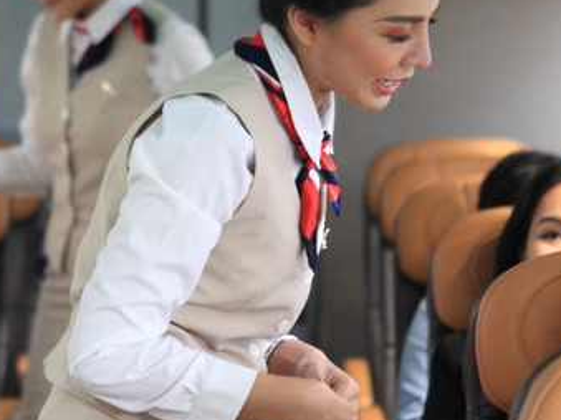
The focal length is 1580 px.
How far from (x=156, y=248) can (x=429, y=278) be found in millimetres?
1539

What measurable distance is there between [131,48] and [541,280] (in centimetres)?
196

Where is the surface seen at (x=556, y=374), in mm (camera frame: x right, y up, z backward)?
(309, -185, -1778)

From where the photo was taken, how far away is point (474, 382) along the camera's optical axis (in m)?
2.44

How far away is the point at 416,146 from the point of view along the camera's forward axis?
22.2ft

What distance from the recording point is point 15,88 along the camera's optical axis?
8048mm

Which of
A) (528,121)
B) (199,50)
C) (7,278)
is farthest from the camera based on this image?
(528,121)

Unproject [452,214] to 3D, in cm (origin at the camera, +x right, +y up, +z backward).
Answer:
(45, -1, -414)

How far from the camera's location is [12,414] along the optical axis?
14.1ft

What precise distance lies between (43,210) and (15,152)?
2.54 metres

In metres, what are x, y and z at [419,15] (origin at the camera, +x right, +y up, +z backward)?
(0.17, 0.24, -1.98)

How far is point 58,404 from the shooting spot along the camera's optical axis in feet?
6.71

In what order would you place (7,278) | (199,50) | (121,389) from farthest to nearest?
(7,278) > (199,50) > (121,389)

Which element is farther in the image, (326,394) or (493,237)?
(493,237)

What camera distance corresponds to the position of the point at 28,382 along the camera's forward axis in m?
4.32

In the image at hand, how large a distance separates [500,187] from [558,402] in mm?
2169

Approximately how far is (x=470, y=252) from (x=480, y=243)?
0.09ft

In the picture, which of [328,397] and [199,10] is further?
[199,10]

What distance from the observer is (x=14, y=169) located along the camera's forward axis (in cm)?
422

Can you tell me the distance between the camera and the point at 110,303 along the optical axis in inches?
69.7

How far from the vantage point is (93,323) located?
1.77m

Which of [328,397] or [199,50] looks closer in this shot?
[328,397]

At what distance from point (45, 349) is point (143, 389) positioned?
98.2 inches
